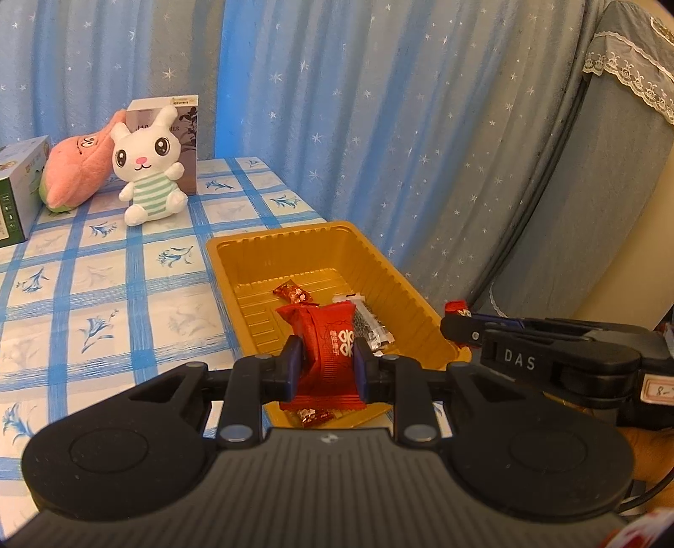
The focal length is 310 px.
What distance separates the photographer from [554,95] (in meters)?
0.78

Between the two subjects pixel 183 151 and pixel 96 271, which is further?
pixel 183 151

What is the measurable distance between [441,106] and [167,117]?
2.527ft

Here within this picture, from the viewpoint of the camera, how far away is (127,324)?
32.4 cm

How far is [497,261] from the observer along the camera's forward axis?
1.19 metres

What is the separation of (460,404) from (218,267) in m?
0.32

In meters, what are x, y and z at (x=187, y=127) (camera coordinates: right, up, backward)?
(-0.255, 0.251, -0.489)

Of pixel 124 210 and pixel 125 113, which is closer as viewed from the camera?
pixel 125 113

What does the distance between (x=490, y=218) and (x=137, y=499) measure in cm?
128.6

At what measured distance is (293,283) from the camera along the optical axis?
42.0 cm

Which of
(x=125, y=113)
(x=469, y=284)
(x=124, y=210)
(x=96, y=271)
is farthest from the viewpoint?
(x=469, y=284)

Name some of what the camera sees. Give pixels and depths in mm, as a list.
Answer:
- pink plush (76, 169): 416 mm
- grey box (185, 139): 500 mm
- large red snack packet (333, 342): 146 mm
- orange tray (392, 270): 402 mm
- white plush rabbit (148, 177): 438 mm

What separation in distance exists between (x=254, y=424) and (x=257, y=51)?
815 millimetres

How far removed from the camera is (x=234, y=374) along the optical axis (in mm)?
87

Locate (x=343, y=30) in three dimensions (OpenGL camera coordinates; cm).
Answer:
(3.6, 58.3, -61.9)

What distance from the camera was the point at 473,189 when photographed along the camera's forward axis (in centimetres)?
106.6

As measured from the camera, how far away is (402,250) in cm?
118.4

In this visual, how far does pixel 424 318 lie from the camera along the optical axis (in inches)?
13.87
